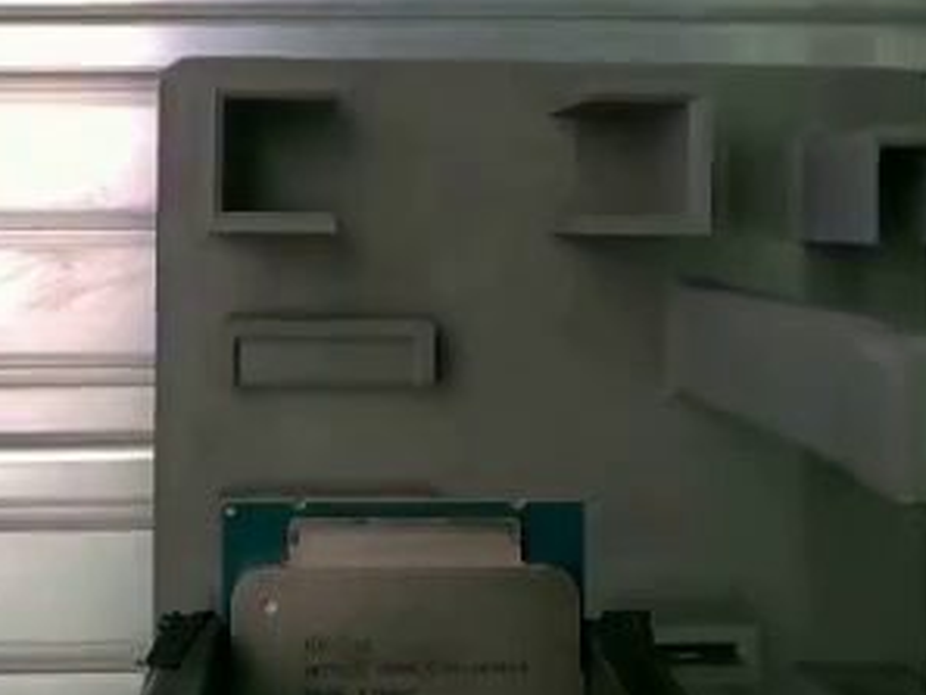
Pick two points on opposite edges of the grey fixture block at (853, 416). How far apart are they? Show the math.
Actual span ≈ 2.8 cm
Endpoints: (845, 471), (869, 320)
Span in pixels = sqrt((869 - 845)^2 + (471 - 320)^2) = 153 px
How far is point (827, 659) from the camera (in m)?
0.35
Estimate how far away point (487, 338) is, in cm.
34.3
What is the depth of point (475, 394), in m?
0.34
